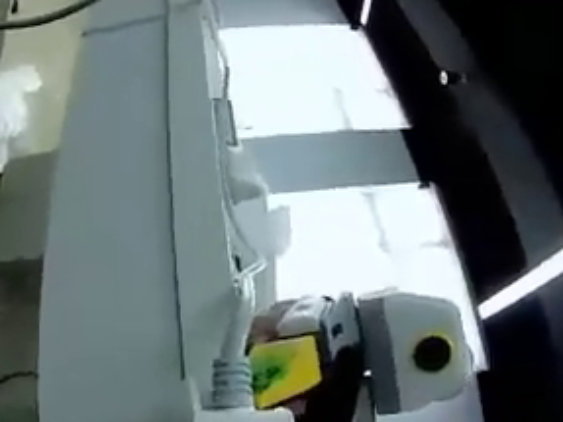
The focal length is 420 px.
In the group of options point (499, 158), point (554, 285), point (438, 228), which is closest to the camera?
point (554, 285)

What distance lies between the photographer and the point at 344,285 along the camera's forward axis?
2.788 m

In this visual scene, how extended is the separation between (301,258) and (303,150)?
38.50 inches

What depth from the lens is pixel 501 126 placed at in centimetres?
266.9

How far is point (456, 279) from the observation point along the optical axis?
2903mm

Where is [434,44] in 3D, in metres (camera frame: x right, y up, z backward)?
(1.411, 1.535, -3.366)

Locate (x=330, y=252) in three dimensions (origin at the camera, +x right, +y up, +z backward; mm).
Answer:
(352, -289, -2922)

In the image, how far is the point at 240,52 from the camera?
13.533 feet

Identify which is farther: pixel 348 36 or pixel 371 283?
pixel 348 36

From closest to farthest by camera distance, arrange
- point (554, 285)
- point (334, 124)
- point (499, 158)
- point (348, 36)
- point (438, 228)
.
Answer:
1. point (554, 285)
2. point (499, 158)
3. point (438, 228)
4. point (334, 124)
5. point (348, 36)

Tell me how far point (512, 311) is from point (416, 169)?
1.432 metres

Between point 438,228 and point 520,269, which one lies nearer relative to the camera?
point 520,269

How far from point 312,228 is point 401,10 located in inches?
101.38

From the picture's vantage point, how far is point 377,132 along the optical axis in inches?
141.52

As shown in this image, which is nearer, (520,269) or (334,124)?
(520,269)

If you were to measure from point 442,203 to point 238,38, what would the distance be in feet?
8.956

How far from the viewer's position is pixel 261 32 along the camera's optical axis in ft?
14.285

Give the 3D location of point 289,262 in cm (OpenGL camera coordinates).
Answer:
(5.6, -35.1, -284.3)

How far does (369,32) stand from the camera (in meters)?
4.484

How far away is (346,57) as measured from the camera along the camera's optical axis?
427.0 cm

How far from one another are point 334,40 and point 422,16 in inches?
48.40

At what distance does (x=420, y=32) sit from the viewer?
3.536 meters

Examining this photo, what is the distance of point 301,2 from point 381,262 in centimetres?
349.2
